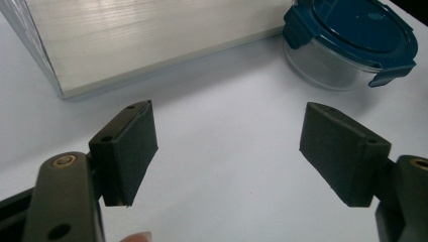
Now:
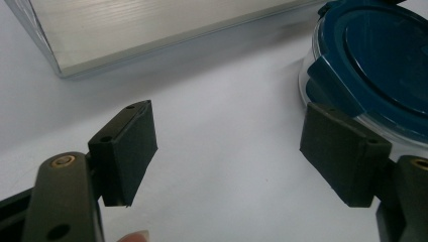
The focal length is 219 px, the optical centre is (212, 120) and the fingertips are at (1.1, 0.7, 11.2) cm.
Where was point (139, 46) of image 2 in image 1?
[136, 70]
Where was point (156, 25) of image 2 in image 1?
[152, 50]
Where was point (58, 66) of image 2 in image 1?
[60, 88]
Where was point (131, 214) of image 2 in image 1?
[133, 216]
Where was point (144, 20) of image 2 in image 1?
[141, 46]
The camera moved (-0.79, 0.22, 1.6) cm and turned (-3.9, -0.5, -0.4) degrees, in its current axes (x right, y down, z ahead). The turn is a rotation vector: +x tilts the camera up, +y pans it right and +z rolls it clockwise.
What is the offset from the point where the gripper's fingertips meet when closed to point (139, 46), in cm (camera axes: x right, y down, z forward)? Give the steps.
Same point in image 1: (136, 70)
Lens distortion: small
With the camera's turn undone = (136, 70) rotated by (3.9, 0.5, 0.4) degrees = (137, 54)
Parallax in y = 54 - 46 = 8 px, too small to triangulate
Depth: about 19.9 cm
Right of the camera = (x - centre x) * depth / focal length = (139 - 212) * 19.9 / 219 = -6.6 cm
Down from the camera = (y - centre y) * depth / focal length = (46 - 120) * 19.9 / 219 = -6.7 cm
From the fingertips = (right, down, depth) - fingertips = (-6.6, -6.7, 19.9) - (1.1, 0.7, 11.2) = (-7.7, -7.4, 8.7) cm
Would the fingertips close on that exact spot? no
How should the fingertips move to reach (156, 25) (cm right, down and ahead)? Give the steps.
Same point in image 1: (152, 50)
Lens distortion: small
With the camera's turn undone = (152, 50) rotated by (3.9, 0.5, 0.4) degrees = (153, 33)
Parallax in y = 33 - 25 = 8 px, too small to triangulate
Depth: about 21.4 cm
Right of the camera = (x - centre x) * depth / focal length = (156 - 212) * 21.4 / 219 = -5.5 cm
Down from the camera = (y - centre y) * depth / focal length = (25 - 120) * 21.4 / 219 = -9.3 cm
From the fingertips = (right, down, depth) - fingertips = (-5.5, -9.3, 21.4) - (1.1, 0.7, 11.2) = (-6.6, -10.0, 10.2) cm
Would the fingertips close on that exact spot? no
